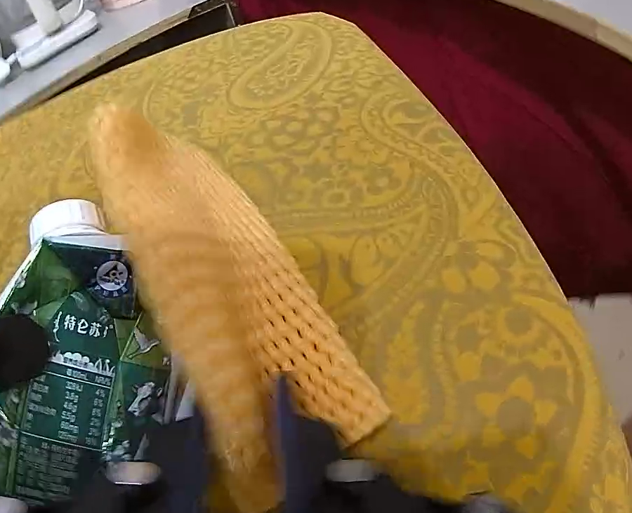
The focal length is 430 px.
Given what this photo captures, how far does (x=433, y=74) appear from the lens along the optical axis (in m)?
0.502

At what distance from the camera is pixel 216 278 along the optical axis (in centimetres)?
11.6

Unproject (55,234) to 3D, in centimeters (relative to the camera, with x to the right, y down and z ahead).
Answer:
(-7.6, -0.7, 11.1)

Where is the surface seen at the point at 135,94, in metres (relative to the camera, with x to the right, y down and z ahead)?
(-0.129, -0.123, 0.287)

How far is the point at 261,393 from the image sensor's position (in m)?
0.112

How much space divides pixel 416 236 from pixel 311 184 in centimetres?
5.5

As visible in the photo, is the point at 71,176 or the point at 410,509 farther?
the point at 71,176

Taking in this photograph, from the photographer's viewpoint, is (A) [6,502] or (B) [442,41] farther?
(B) [442,41]

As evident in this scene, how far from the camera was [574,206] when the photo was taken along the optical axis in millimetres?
462

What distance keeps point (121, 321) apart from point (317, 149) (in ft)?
0.427

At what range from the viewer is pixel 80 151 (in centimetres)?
25.4

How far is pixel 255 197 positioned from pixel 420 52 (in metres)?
0.406

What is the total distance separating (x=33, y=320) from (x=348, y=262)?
111mm

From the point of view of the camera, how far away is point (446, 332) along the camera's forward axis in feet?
0.463

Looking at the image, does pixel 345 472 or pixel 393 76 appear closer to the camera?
pixel 345 472

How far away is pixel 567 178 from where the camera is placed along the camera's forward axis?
44.7 centimetres

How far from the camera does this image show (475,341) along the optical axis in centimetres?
13.8

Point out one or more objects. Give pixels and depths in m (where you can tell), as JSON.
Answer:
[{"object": "carton", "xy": [73, 372], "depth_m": 0.104}, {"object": "orange foam net sleeve", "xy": [213, 260]}]
